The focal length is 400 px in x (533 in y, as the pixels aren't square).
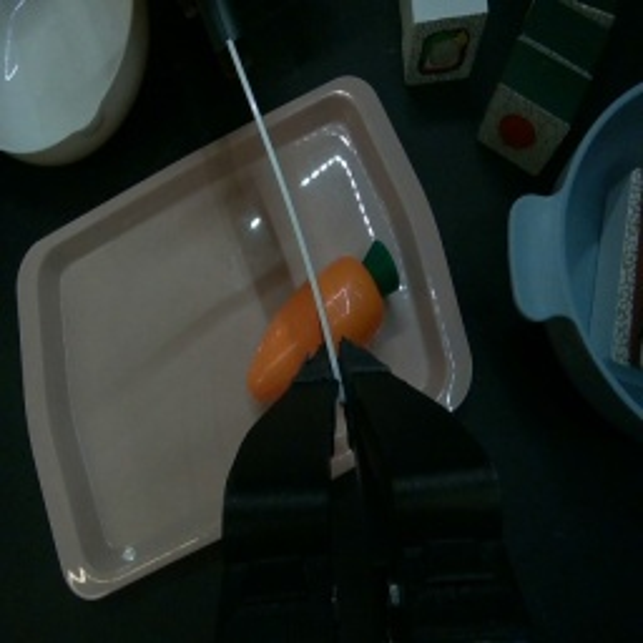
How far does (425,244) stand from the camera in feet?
0.661

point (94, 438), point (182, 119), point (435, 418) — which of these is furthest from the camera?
point (182, 119)

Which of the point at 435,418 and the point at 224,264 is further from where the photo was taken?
the point at 224,264

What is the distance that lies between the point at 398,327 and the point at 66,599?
0.194 meters

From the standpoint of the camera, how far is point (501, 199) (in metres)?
0.215

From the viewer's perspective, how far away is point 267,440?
0.084 meters

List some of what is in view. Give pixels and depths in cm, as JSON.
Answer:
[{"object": "white bowl", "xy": [66, 64], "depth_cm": 24.2}, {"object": "carrot", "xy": [347, 302], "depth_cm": 18.1}, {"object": "pale pink board", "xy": [151, 277], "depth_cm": 22.0}]

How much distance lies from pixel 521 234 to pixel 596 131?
0.156ft

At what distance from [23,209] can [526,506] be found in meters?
0.305

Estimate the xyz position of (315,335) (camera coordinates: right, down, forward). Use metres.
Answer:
(-0.004, 0.005, 0.179)

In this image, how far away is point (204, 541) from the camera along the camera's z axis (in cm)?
18.4

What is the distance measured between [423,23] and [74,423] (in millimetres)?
239

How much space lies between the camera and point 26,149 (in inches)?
8.63

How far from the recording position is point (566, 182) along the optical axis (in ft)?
0.520

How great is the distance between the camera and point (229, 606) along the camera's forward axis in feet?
0.220

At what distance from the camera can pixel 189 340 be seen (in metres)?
0.212

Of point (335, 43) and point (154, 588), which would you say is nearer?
point (154, 588)

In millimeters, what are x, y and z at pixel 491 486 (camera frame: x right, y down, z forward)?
(31, 23, 73)
